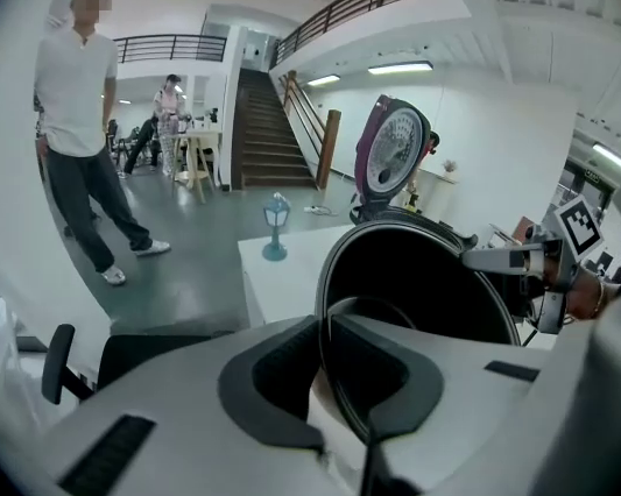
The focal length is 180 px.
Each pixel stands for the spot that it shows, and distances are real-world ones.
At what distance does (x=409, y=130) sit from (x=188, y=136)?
6.999ft

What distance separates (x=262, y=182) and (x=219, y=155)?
714mm

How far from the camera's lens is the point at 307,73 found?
9.657ft

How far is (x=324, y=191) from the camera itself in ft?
8.99

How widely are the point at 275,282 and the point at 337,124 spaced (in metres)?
2.70

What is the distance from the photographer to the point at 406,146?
39.9 centimetres

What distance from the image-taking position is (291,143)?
3.03 metres

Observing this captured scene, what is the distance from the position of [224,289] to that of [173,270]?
1.299 feet

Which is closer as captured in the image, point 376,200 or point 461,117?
point 376,200

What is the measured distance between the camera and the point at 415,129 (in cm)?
36.6

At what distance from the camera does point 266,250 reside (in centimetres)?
50.8

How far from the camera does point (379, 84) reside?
239.0 centimetres

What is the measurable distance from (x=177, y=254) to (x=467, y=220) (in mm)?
3327

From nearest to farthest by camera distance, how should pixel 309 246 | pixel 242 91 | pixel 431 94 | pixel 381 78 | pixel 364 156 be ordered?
pixel 364 156, pixel 309 246, pixel 242 91, pixel 431 94, pixel 381 78

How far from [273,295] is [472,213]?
9.190 ft

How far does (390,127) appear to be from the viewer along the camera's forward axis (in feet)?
1.08

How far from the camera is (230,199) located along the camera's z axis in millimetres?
1964

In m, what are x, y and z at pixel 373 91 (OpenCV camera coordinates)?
(1.202, -3.063, 2.539)

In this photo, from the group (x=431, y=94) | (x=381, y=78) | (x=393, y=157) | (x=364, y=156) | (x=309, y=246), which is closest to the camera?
(x=364, y=156)

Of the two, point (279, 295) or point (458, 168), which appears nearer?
point (279, 295)

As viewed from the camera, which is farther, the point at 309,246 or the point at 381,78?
the point at 381,78

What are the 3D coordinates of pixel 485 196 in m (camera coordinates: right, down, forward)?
(2.340, -0.646, 1.660)

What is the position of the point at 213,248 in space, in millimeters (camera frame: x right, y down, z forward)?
(-757, 14, 1299)
